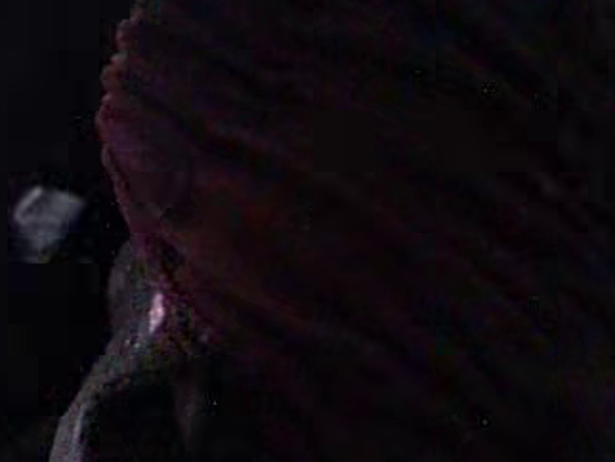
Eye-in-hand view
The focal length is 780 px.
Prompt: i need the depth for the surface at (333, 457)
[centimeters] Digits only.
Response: 6.3

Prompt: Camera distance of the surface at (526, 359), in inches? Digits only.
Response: 2.6

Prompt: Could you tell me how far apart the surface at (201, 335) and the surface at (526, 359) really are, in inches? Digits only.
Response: 1.0

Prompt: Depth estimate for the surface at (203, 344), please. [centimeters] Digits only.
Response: 6.5

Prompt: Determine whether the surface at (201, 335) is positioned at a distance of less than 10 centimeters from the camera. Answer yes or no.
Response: yes

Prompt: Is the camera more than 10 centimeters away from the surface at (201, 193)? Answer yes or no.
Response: no

